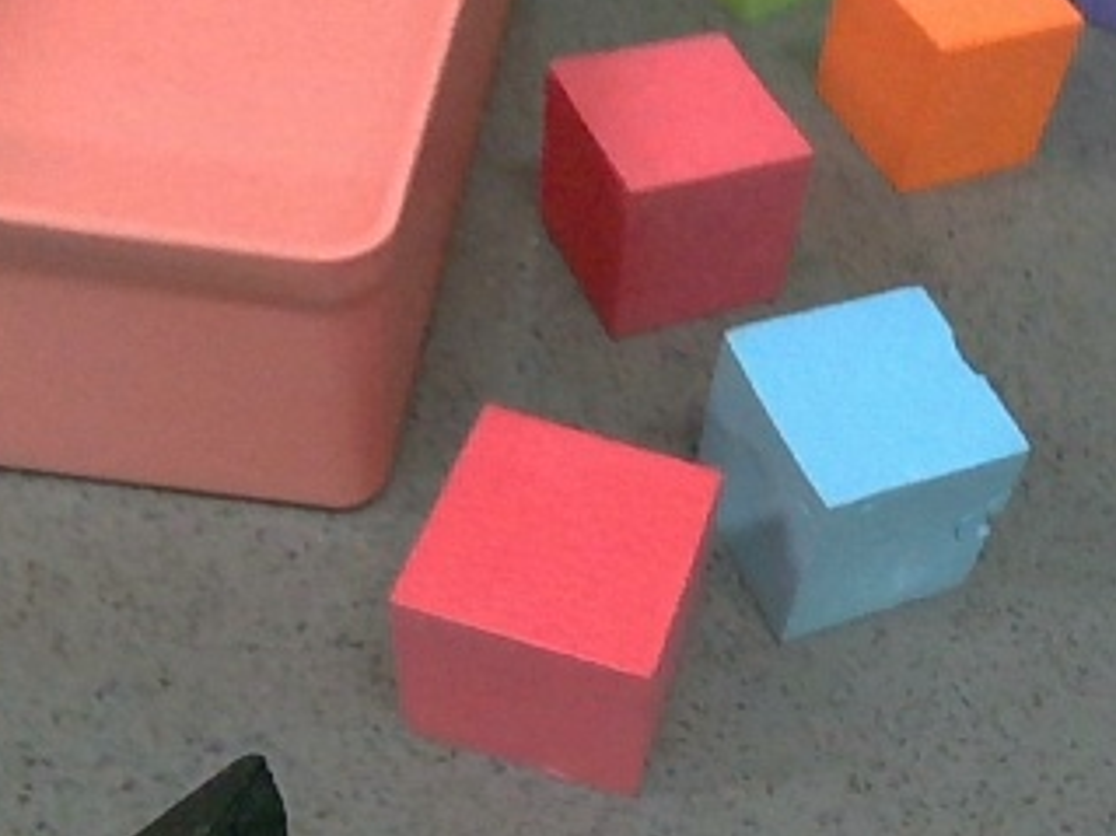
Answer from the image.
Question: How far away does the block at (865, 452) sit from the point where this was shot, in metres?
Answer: 0.331 metres

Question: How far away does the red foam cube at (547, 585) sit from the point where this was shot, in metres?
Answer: 0.300 metres

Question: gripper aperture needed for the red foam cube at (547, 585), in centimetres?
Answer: 6.1 centimetres

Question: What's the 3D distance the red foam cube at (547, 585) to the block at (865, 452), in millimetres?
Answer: 83 millimetres

